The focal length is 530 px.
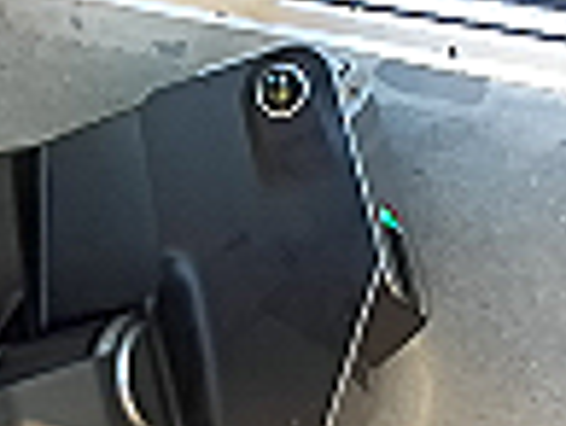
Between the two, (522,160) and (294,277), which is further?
(522,160)

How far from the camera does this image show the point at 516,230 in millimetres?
729

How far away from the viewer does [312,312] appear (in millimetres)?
496

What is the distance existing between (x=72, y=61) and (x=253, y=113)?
57.7 cm

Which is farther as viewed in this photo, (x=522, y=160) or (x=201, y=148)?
(x=522, y=160)

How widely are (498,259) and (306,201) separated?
0.370 m

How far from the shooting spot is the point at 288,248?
20.21 inches

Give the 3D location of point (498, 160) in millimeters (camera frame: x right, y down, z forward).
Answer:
(308, -75, 736)

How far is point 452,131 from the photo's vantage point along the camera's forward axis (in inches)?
29.77

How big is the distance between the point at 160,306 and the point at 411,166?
1.381ft

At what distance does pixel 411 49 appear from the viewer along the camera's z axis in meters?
0.782

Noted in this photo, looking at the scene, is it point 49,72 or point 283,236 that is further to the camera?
point 49,72

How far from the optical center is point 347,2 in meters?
0.814

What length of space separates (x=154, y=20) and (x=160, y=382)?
2.129 feet

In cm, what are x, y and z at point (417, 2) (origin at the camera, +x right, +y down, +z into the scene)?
(20.2, -31.8, 78.2)

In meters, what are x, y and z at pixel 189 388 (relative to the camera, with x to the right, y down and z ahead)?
(-0.091, 0.172, 0.520)

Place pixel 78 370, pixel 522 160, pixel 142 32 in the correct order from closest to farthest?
1. pixel 78 370
2. pixel 522 160
3. pixel 142 32

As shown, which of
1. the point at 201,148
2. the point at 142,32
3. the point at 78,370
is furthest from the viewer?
the point at 142,32

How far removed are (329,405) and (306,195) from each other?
0.197 metres

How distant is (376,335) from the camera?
507mm

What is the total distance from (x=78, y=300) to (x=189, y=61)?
18.09 inches

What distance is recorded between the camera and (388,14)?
0.793 metres

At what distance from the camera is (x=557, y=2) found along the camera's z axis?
0.730 m
